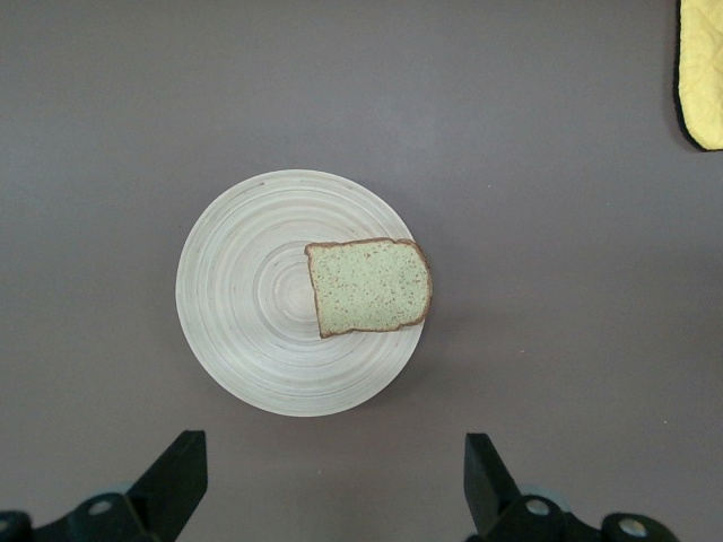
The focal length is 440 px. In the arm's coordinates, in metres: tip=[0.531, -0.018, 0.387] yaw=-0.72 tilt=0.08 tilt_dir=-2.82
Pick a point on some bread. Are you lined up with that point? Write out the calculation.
Bread: pixel (369, 282)
Going straight down, the gripper lands at: (368, 282)
Error right in the picture ≈ 0.002 m
Error up in the picture ≈ -0.001 m
Picture right, in the arm's axes = (cos(yaw), sin(yaw)) = (cos(-0.72), sin(-0.72)) = (0.752, -0.659)
Picture up, in the arm's axes = (-sin(yaw), cos(yaw)) = (0.659, 0.752)
Move = error right * picture right + error up * picture up = 0.002 * (0.752, -0.659) + (-0.001) * (0.659, 0.752) = (0.001, -0.002) m
Goal = tip + move = (0.531, -0.018) + (0.001, -0.002) = (0.532, -0.020) m
Distance to move = sqrt(0.001^2 + (-0.002)^2) = 0.002 m
Lined up (within 0.02 m)? 0.002 < 0.02, so yes
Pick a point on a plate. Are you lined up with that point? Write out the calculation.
Plate: pixel (244, 294)
Going straight down, the gripper lands at: (368, 282)
Error right in the picture ≈ -0.156 m
Error up in the picture ≈ -0.018 m
Picture right, in the arm's axes = (cos(yaw), sin(yaw)) = (cos(-0.72), sin(-0.72)) = (0.752, -0.659)
Picture up, in the arm's axes = (-sin(yaw), cos(yaw)) = (0.659, 0.752)
Move = error right * picture right + error up * picture up = -0.156 * (0.752, -0.659) + (-0.018) * (0.659, 0.752) = (-0.129, 0.089) m
Goal = tip + move = (0.531, -0.018) + (-0.129, 0.089) = (0.402, 0.071) m
Distance to move = sqrt((-0.129)^2 + 0.089^2) = 0.157 m
Lined up (within 0.02 m)? 0.157 >= 0.02, so no
